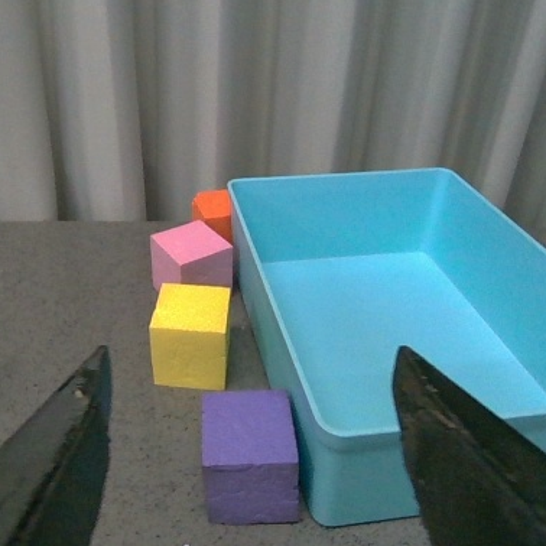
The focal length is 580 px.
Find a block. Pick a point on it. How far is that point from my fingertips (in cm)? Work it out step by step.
Where the fingertips would meet: pixel (239, 361), depth ~ 10.0 cm
Block: pixel (249, 438), depth ~ 35.6 cm
Forward = object depth - fingertip depth = 35.6 - 10.0 = 25.6 cm
Right of the fingertips ~ 2.6 cm
Down from the fingertips ~ 10.5 cm
Total distance = sqrt(forward**2 + right**2 + down**2) = sqrt(25.6**2 + 2.6**2 + 10.5**2) = 27.8 cm
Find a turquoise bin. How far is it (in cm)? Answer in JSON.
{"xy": [361, 265], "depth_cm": 62.5}
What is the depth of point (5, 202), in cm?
71.0
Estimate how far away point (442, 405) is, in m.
0.082
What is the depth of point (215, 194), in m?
0.642
